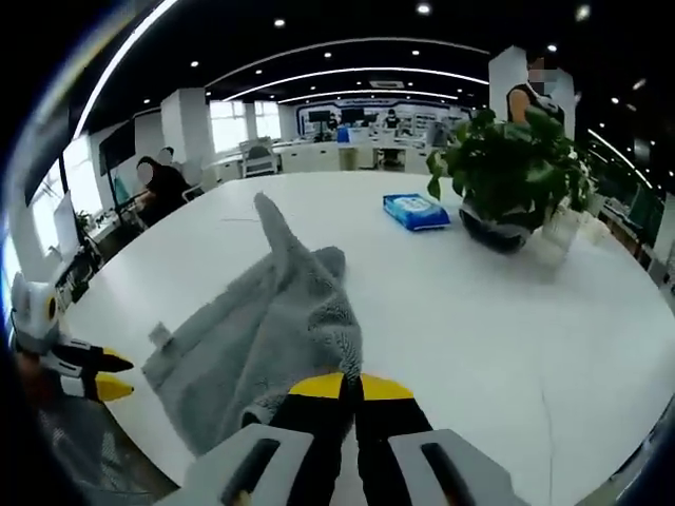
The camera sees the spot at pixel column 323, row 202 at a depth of 0.650 m.
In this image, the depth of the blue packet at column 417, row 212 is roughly 0.466 m.
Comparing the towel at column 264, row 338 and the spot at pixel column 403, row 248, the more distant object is the spot at pixel column 403, row 248.
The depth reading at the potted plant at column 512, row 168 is 0.272 m.
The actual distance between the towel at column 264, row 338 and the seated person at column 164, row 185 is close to 2.443 m.
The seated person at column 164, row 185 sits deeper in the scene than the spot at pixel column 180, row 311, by 1.295 m.
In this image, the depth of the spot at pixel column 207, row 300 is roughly 0.311 m.
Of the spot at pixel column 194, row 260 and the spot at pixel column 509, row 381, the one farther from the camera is the spot at pixel column 194, row 260.
